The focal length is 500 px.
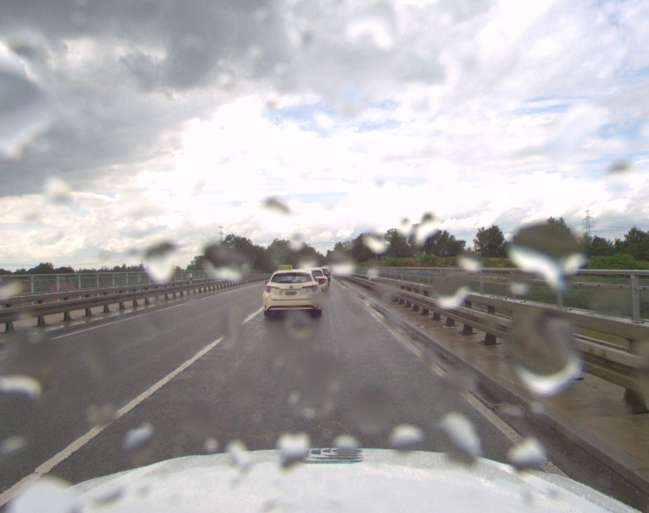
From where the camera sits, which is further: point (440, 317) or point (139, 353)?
point (440, 317)

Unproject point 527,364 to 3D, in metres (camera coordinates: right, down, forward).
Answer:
(2.77, 1.46, 6.90)

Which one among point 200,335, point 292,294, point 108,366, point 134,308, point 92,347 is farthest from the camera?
point 134,308

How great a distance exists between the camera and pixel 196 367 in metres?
7.54

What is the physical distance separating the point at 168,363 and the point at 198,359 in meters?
0.48

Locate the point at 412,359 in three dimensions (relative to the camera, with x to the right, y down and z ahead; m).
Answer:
(1.41, 1.63, 8.02)

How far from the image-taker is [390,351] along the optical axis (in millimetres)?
8752

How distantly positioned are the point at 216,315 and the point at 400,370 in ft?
32.3

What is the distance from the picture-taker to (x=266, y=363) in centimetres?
778

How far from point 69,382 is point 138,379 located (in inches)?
35.6

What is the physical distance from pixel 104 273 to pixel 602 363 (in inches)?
913

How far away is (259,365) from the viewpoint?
7636 mm

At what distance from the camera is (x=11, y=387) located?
21.1 ft

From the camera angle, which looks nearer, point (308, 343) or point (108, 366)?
point (108, 366)

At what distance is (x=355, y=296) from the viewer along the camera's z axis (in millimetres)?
24629

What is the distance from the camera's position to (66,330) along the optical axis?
1225cm

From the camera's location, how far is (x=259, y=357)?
8.37 meters

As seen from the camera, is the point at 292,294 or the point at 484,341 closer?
the point at 484,341

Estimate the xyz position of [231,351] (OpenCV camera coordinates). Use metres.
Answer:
(-1.69, 1.70, 9.05)

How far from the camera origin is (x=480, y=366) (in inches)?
277

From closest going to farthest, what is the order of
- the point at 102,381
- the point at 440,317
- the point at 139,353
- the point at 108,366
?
the point at 102,381 < the point at 108,366 < the point at 139,353 < the point at 440,317

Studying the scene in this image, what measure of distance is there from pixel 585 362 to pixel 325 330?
24.0 feet

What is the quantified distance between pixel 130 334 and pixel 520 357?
8541 millimetres
